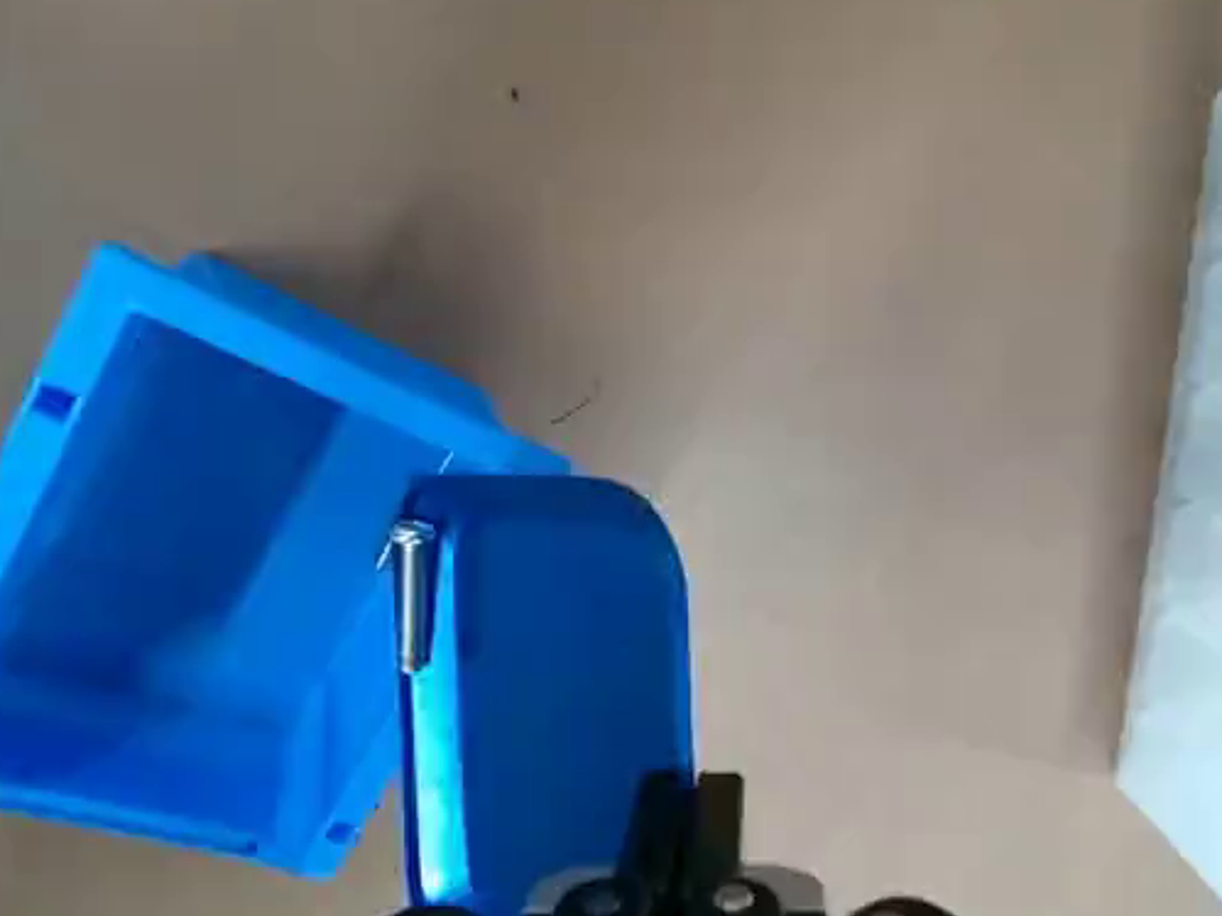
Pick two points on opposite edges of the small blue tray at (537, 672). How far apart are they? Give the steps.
Physical size ≈ 4.6 cm
Edge pixels: (400, 702), (689, 702)
Apparent size = 689 − 400 = 289 px
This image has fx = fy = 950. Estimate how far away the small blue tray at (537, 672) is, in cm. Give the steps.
Depth = focal length × physical size ÷ apparent size = 950 × 4.6 ÷ 289 = 15.1 cm
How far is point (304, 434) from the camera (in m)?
0.293
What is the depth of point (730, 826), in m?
0.130
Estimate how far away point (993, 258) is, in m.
0.354
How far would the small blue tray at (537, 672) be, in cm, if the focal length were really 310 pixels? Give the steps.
Depth = focal length × physical size ÷ apparent size = 310 × 4.6 ÷ 289 = 4.9 cm
